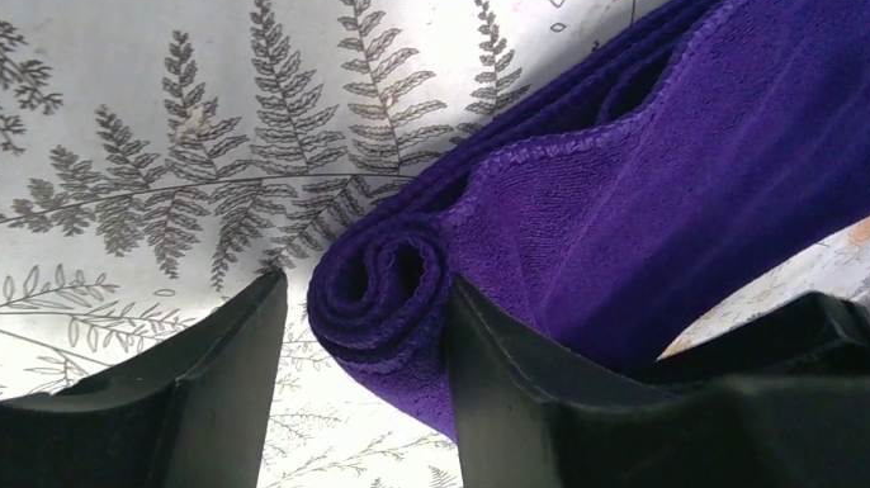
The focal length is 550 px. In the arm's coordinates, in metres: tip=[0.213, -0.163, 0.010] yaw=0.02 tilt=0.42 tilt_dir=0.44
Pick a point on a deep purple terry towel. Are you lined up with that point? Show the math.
Deep purple terry towel: pixel (705, 148)
Going straight down, the gripper lands at: (360, 282)
Gap right in the image ≈ 0.110 m
Gap up in the image ≈ 0.021 m
Image right, in the arm's axes = (cos(yaw), sin(yaw)) = (cos(0.02), sin(0.02)) = (1.000, 0.020)
Image up, in the arm's axes = (-sin(yaw), cos(yaw)) = (-0.020, 1.000)
Move = gap right · image right + gap up · image up = 0.110 · (1.000, 0.020) + 0.021 · (-0.020, 1.000) = (0.110, 0.023) m
Target = tip + move = (0.213, -0.163) + (0.110, 0.023) = (0.323, -0.140) m
Distance to move = √(0.110² + 0.023²) = 0.112 m
Lined up (within 0.02 m)? 0.112 ≥ 0.02, so no
